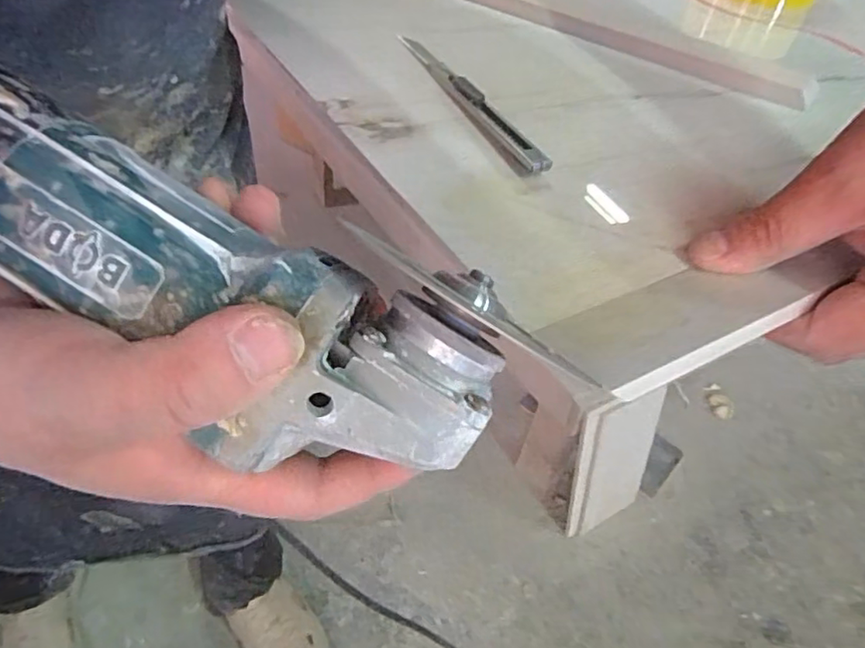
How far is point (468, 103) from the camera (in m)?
0.328
